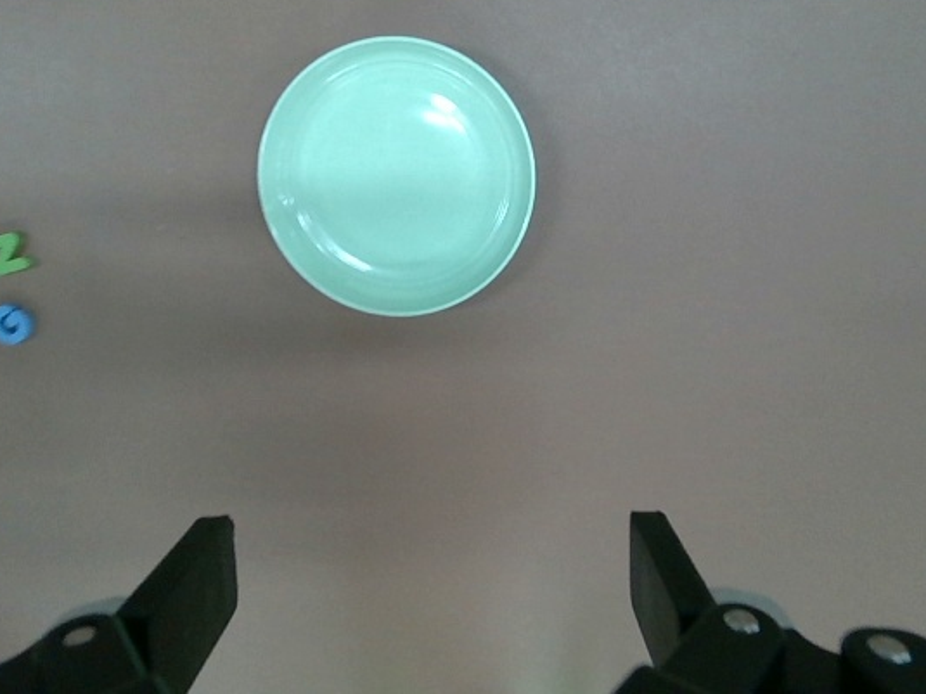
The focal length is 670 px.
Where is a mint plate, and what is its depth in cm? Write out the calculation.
Location: (398, 175)
Edges: (257, 176), (535, 176)
Apparent size = 535 - 257 = 278 px
True size: about 20.3 cm
Distance = focal length * true size / apparent size = 670 * 20.3 / 278 = 48.9 cm
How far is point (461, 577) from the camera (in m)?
0.581
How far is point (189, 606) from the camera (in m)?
0.125
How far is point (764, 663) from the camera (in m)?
0.094
